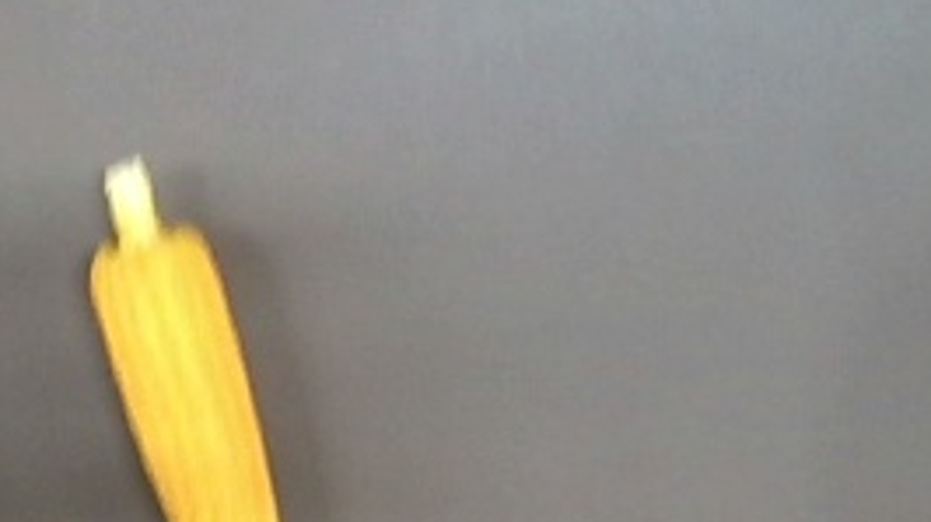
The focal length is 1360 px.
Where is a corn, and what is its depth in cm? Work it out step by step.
Location: (159, 289)
Edge pixels: (132, 426), (250, 393)
Apparent size = sqrt((250 - 132)^2 + (426 - 393)^2) = 123 px
Actual size ≈ 4.9 cm
Distance from the camera = focal length * actual size / apparent size = 1360 * 4.9 / 123 = 54.2 cm
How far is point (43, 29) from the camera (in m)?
0.546
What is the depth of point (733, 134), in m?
0.539
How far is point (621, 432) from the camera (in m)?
0.572
